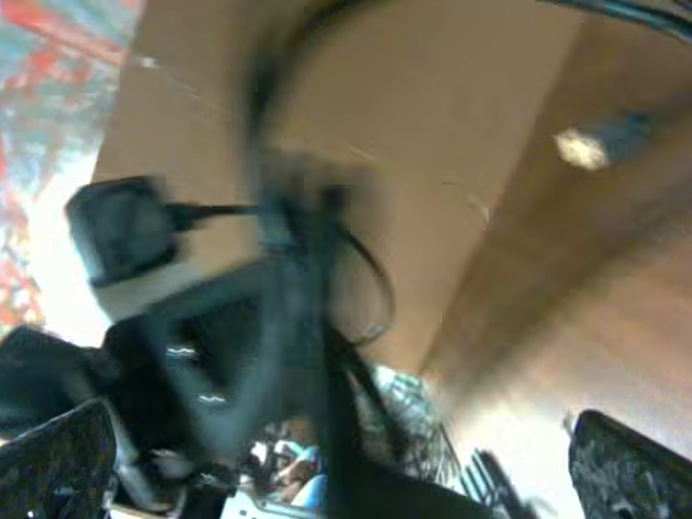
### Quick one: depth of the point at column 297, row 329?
14.9 centimetres, roughly.

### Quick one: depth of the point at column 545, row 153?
83.4 centimetres, roughly.

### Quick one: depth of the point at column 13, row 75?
181.6 centimetres, roughly.

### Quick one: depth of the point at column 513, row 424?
64.7 centimetres, roughly.

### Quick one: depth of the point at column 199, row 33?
85.0 centimetres, roughly.

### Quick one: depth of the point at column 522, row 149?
92.9 centimetres, roughly.

